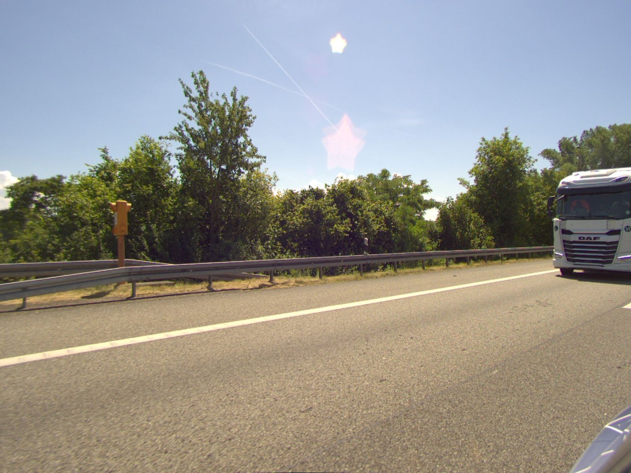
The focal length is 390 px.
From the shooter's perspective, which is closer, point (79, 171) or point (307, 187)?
point (79, 171)

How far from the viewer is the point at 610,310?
766 cm

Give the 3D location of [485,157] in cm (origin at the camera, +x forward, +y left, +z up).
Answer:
(3171, -1356, 608)

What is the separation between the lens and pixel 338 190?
773 inches

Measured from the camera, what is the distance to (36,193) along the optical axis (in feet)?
39.1

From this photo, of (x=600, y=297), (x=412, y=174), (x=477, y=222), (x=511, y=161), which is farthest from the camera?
(x=511, y=161)

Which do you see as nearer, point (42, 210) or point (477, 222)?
point (42, 210)

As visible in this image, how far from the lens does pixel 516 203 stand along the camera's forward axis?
29.4m

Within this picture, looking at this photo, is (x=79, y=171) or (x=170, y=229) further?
(x=170, y=229)

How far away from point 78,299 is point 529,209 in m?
33.3

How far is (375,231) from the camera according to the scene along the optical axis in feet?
63.5

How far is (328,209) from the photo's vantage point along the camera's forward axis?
717 inches

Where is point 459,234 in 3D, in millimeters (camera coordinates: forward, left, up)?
(25298, -9174, 113)

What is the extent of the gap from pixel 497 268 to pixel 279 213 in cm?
953

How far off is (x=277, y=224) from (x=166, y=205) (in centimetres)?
502

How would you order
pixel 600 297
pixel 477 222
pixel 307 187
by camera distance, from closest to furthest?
1. pixel 600 297
2. pixel 307 187
3. pixel 477 222

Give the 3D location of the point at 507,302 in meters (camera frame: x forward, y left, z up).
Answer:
(8.49, -4.10, -1.36)

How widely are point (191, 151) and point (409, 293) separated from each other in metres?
8.96

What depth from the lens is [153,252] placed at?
41.0ft

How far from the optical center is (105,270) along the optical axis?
8196mm

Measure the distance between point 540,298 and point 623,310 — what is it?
158 cm

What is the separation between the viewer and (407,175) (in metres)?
24.5

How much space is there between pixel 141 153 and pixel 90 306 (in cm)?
744
